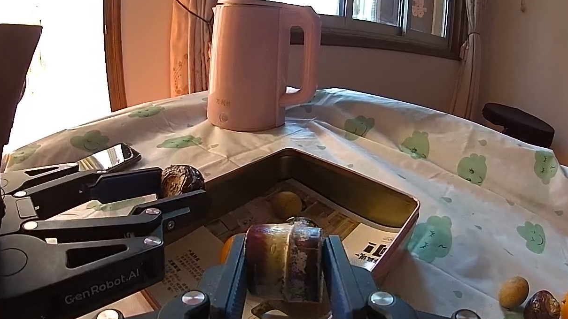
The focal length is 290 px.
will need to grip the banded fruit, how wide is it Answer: 1.1 in
